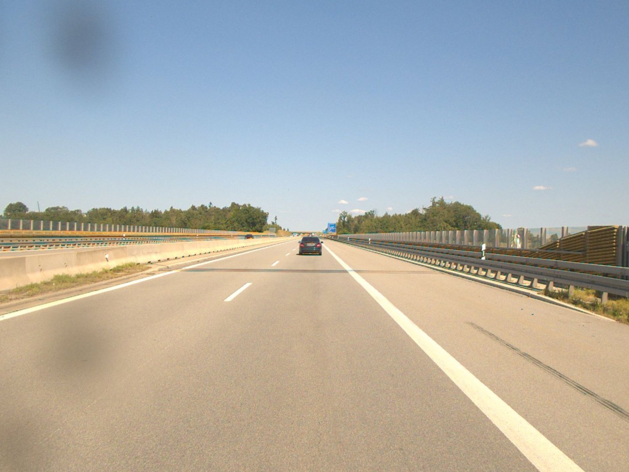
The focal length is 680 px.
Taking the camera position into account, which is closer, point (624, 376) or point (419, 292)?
point (624, 376)

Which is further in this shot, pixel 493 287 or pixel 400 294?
pixel 493 287

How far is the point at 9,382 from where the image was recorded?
710 centimetres

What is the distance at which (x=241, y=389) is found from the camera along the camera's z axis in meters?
6.86

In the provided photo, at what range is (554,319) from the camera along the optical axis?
1277 centimetres

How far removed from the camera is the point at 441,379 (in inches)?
289

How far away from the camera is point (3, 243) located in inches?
1828

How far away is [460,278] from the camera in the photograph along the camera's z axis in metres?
25.1

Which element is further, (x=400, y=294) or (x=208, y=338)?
(x=400, y=294)

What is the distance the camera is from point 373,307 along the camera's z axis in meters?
14.7

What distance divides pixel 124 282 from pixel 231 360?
14.9m

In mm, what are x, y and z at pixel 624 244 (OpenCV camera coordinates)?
(7667, 198, 16722)

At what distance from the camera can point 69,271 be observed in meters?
21.3

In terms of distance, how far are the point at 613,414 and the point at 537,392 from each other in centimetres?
95

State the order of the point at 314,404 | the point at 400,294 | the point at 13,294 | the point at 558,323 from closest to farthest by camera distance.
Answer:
the point at 314,404, the point at 558,323, the point at 13,294, the point at 400,294

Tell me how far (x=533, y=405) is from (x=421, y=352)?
2.84 meters

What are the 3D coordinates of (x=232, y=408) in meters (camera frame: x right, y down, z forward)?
(-0.72, 1.45, 6.05)

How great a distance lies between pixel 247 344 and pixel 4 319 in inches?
212

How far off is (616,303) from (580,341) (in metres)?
4.68

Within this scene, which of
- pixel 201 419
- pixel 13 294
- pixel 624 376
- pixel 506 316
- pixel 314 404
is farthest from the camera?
pixel 13 294

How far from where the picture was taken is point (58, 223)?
60.9 m

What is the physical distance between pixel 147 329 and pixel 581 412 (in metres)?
7.31

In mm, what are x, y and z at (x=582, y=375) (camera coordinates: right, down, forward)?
(3018, 1493, 7620)
